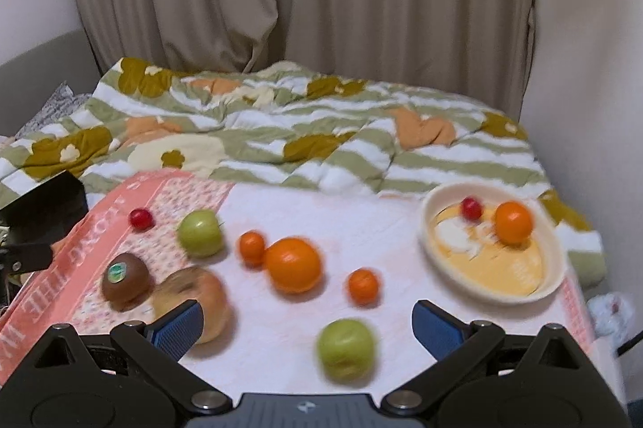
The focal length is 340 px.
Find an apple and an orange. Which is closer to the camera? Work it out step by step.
Apple: at (200, 234), depth ≈ 35.0 cm
Orange: at (294, 265), depth ≈ 31.6 cm
Comparison: 31.6 < 35.0
Answer: orange
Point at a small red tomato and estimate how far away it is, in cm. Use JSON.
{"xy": [140, 217], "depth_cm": 40.2}
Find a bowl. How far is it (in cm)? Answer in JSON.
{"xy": [443, 196], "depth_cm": 41.0}
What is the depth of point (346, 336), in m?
0.251
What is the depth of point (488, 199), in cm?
41.7
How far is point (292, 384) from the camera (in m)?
0.267
